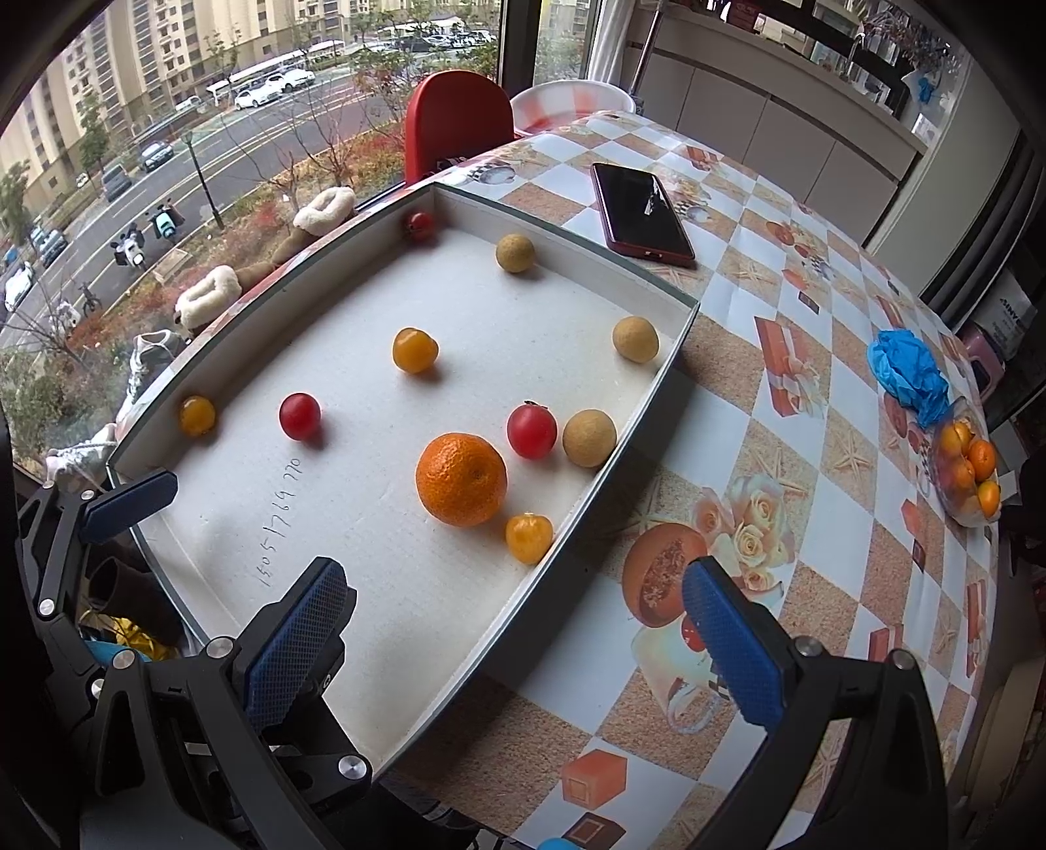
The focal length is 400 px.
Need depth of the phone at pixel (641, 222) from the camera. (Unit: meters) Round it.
around 0.29 m
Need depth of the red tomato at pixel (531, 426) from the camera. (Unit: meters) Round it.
around 0.18 m
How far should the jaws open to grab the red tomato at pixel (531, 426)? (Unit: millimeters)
around 25 mm
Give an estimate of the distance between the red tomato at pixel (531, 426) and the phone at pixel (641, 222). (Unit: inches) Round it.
around 9 in
